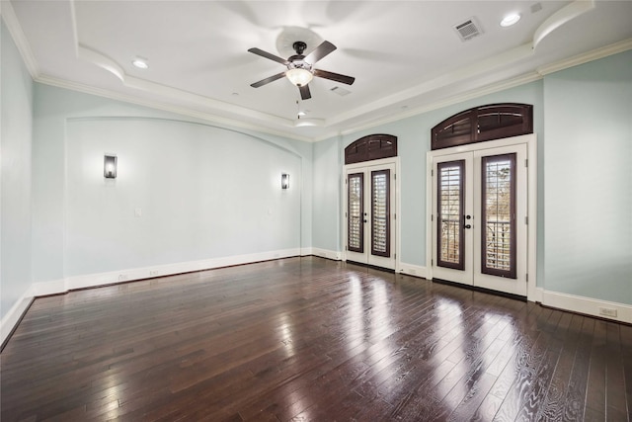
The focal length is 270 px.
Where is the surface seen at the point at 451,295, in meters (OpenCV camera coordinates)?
(2.11, 1.32, 4.17)

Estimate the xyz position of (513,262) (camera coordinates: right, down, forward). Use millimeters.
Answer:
(2984, 774, 4035)

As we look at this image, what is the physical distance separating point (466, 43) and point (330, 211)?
4.49 meters

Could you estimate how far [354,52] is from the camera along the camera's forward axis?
3.60m

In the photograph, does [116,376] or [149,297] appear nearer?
[116,376]

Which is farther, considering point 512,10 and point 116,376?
point 512,10

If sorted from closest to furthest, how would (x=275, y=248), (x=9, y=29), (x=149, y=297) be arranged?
1. (x=9, y=29)
2. (x=149, y=297)
3. (x=275, y=248)

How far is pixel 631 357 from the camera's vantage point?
245 centimetres

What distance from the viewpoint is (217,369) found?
89.0 inches

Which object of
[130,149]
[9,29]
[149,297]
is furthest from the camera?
[130,149]

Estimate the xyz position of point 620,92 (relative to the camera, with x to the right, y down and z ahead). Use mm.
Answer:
(3640, -1416, 3199)

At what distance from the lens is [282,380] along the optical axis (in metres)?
2.10

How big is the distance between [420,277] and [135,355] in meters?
4.58

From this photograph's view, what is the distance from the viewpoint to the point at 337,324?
3.12 metres

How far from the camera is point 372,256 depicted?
240 inches

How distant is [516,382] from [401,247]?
3468mm

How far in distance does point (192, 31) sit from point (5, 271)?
3.28 metres

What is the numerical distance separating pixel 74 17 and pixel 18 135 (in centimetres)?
154

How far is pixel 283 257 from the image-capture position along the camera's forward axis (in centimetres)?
702

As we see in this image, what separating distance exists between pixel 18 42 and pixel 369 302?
530 centimetres

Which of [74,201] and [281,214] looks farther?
[281,214]

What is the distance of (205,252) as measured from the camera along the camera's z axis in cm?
571

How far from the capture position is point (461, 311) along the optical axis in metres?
3.53
